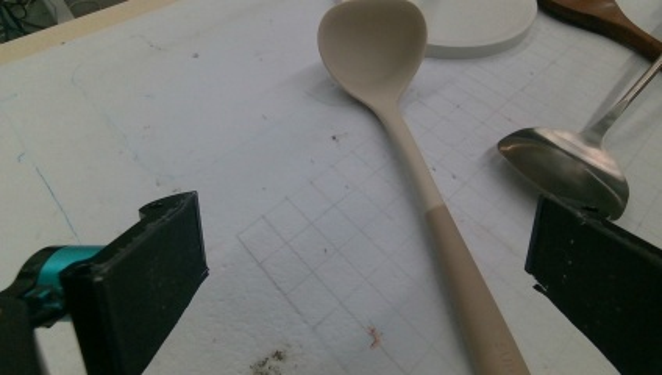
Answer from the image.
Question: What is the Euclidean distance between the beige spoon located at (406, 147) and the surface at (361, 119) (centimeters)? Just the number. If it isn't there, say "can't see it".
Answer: 4.6

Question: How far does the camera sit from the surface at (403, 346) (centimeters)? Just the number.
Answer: 17.5

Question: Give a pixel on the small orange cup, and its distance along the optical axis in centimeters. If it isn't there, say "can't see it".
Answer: can't see it

